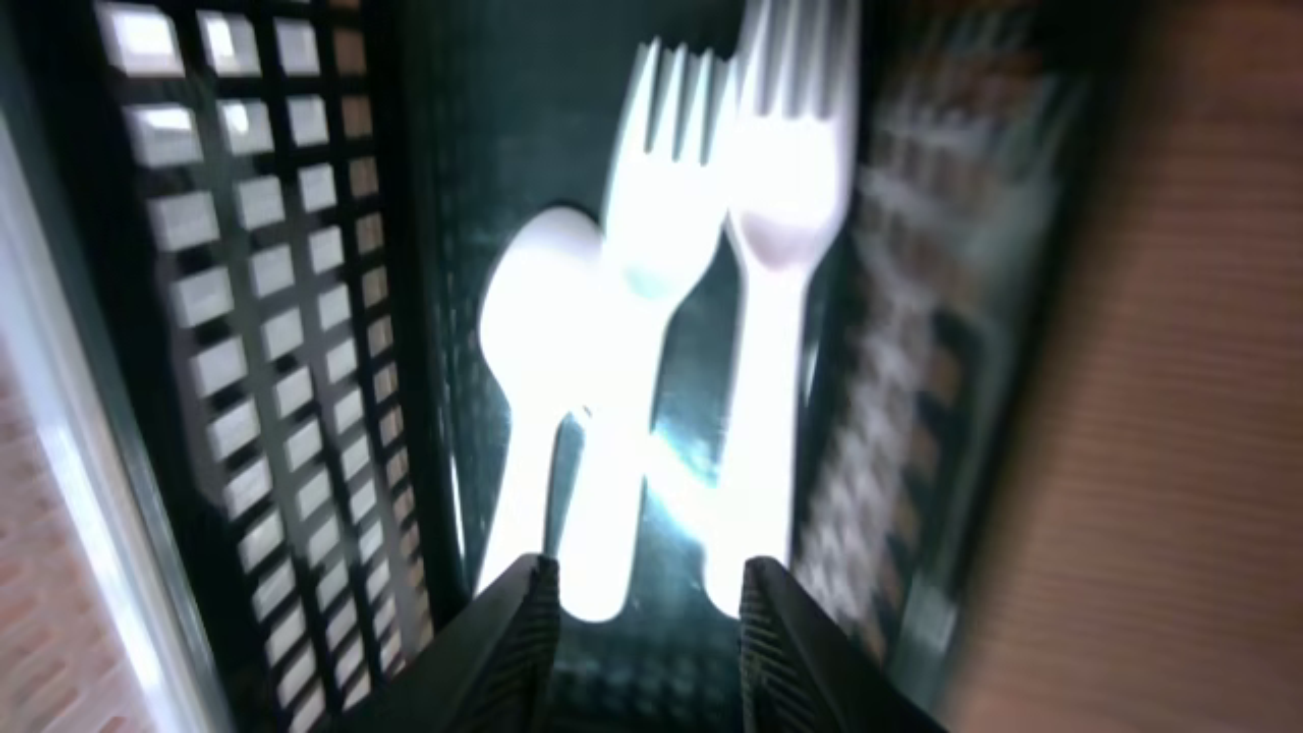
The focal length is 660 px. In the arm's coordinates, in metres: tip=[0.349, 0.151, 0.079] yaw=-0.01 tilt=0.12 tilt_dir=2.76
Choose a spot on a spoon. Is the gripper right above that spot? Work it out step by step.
Spoon: pixel (536, 336)
Going straight down, the gripper lands at: (683, 378)
Error right in the image ≈ -0.037 m
Error up in the image ≈ 0.011 m
Image right, in the arm's axes = (cos(yaw), sin(yaw)) = (cos(-0.01), sin(-0.01)) = (1.000, -0.010)
Image up, in the arm's axes = (-sin(yaw), cos(yaw)) = (0.010, 1.000)
Move = error right × image right + error up × image up = -0.037 × (1.000, -0.010) + 0.011 × (0.010, 1.000) = (-0.037, 0.011) m
Goal = tip + move = (0.349, 0.151) + (-0.037, 0.011) = (0.312, 0.162) m
Length of the move = √((-0.037)² + 0.011²) = 0.039 m
Lined up (within 0.02 m)? 0.039 ≥ 0.02, so no
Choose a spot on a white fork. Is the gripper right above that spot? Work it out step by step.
White fork: pixel (662, 216)
Going straight down, the gripper lands at: (683, 378)
Error right in the image ≈ -0.005 m
Error up in the image ≈ 0.042 m
Image right, in the arm's axes = (cos(yaw), sin(yaw)) = (cos(-0.01), sin(-0.01)) = (1.000, -0.010)
Image up, in the arm's axes = (-sin(yaw), cos(yaw)) = (0.010, 1.000)
Move = error right × image right + error up × image up = -0.005 × (1.000, -0.010) + 0.042 × (0.010, 1.000) = (-0.005, 0.042) m
Goal = tip + move = (0.349, 0.151) + (-0.005, 0.042) = (0.344, 0.193) m
Length of the move = √((-0.005)² + 0.042²) = 0.042 m
Lined up (within 0.02 m)? 0.042 ≥ 0.02, so no
